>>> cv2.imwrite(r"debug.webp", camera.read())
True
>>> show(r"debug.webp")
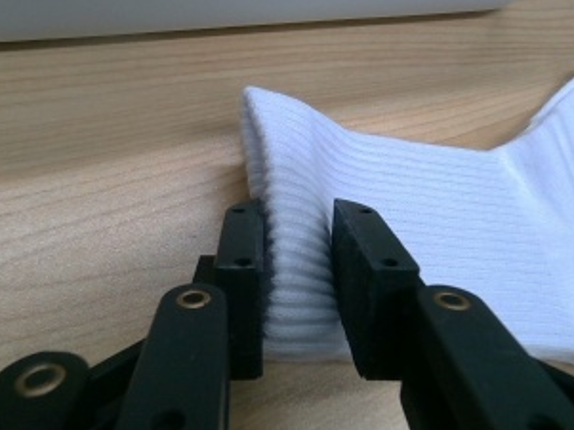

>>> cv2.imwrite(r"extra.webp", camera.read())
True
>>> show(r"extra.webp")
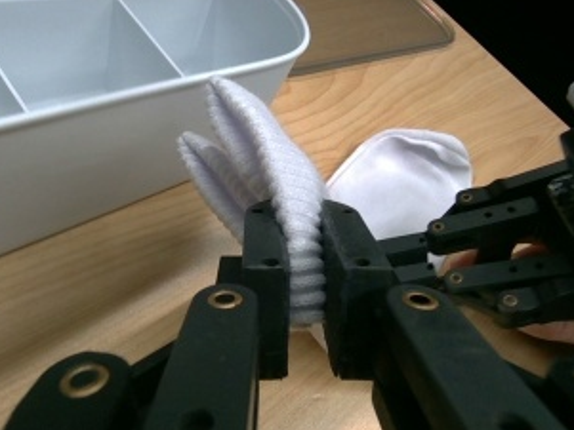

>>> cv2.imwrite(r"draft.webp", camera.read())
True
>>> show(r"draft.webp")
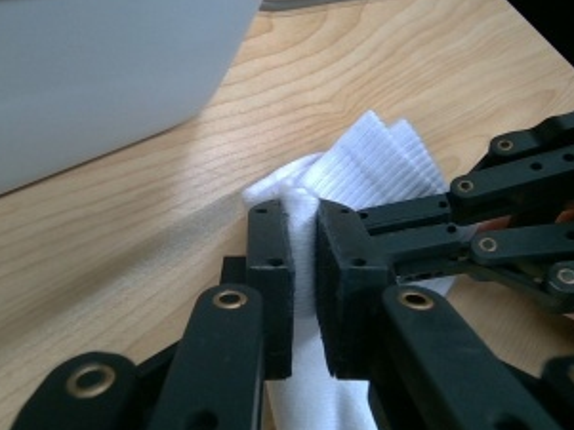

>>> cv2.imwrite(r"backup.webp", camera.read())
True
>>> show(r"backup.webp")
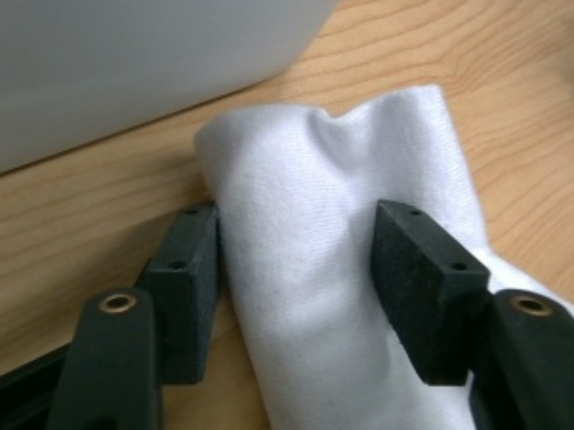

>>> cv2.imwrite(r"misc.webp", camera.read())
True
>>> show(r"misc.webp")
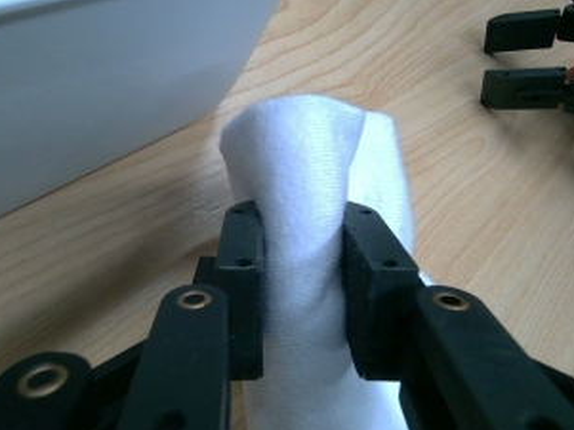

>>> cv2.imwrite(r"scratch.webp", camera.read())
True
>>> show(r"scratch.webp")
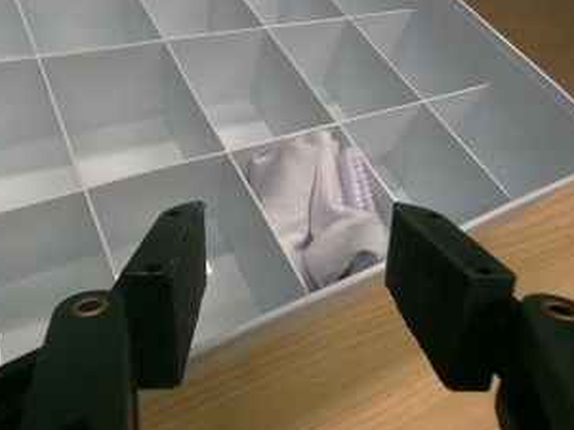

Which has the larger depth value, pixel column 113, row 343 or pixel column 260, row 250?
pixel column 260, row 250
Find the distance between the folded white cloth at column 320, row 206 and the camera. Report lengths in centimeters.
24.7
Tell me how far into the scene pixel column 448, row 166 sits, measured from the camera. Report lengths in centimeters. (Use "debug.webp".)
20.9
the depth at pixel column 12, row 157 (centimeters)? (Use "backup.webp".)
10.9
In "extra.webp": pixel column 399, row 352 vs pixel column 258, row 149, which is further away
pixel column 258, row 149
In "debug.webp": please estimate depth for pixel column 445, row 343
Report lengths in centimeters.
6.3
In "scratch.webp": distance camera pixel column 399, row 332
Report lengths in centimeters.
28.5
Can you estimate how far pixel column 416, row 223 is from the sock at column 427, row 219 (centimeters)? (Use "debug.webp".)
0.7
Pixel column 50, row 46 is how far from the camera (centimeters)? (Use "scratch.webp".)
28.5
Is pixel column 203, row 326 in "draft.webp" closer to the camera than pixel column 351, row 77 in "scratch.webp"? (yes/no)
yes
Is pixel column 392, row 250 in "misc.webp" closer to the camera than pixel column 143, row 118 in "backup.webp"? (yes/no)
yes
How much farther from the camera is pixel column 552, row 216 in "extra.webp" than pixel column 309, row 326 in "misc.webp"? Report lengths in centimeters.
14.4
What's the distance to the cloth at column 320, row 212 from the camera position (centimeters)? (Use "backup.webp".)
9.9
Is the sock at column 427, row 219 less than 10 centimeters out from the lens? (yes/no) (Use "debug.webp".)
no
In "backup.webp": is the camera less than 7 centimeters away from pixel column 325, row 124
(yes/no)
no
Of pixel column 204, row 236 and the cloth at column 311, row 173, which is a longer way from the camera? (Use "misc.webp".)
pixel column 204, row 236
